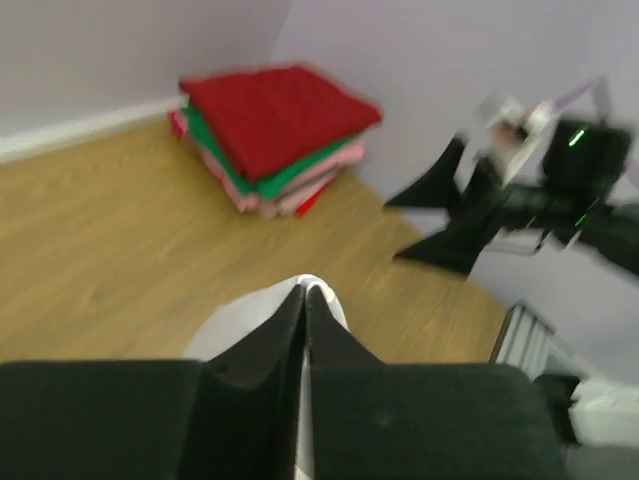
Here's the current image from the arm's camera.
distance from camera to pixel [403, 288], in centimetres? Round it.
Roughly 69 centimetres.
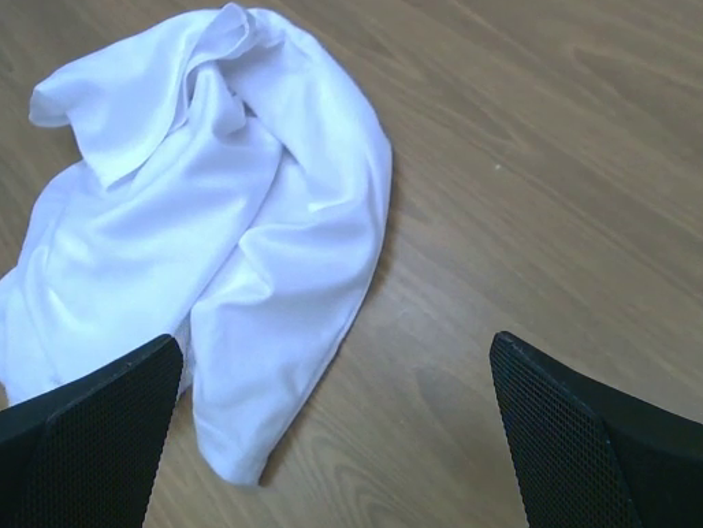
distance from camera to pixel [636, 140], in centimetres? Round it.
Roughly 31 centimetres.
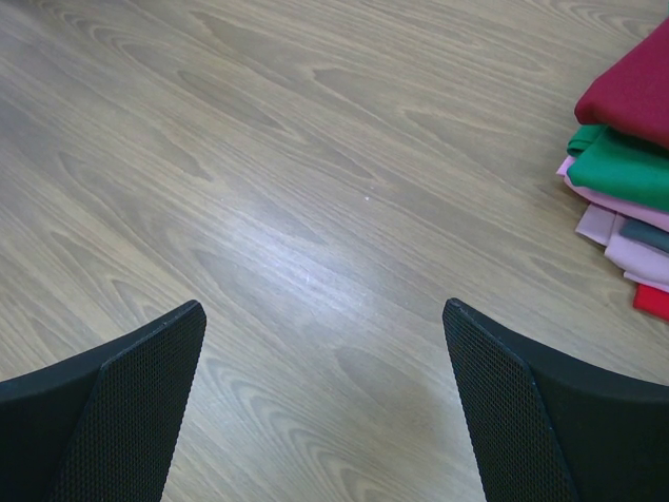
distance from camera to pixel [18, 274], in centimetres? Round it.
Roughly 41 centimetres.
